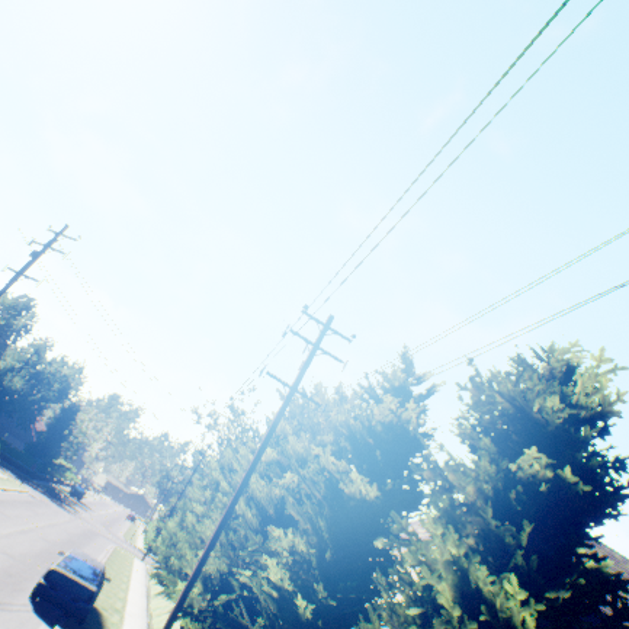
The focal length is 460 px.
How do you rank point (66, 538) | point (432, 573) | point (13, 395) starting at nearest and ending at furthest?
point (432, 573) → point (66, 538) → point (13, 395)

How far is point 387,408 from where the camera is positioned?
1233cm

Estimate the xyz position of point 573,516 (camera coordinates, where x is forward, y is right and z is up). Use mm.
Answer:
(6342, 3209, -2546)

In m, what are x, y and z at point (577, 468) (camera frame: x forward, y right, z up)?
(6.77, 3.50, -2.08)

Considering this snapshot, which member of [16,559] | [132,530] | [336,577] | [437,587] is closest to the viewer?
[437,587]

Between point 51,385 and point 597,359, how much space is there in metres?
64.0

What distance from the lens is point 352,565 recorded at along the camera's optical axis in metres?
11.3

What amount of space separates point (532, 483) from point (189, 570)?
16.4 metres

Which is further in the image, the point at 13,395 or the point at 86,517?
the point at 13,395

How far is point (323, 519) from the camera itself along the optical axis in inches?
424

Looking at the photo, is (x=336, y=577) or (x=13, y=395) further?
(x=13, y=395)

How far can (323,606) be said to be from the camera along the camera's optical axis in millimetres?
9922

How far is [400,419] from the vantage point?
12108 mm

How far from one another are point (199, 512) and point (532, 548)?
90.9 feet

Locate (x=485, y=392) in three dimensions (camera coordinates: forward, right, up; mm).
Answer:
(7445, 2559, -1196)

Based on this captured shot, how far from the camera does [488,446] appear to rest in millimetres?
6819

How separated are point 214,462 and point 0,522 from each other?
835 inches

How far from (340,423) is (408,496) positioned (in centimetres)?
237

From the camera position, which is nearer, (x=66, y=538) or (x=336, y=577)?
(x=336, y=577)

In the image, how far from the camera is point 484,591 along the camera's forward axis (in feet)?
19.2

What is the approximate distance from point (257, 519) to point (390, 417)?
22.3 feet

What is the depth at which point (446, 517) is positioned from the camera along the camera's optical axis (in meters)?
7.05

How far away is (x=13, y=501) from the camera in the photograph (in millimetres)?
29679
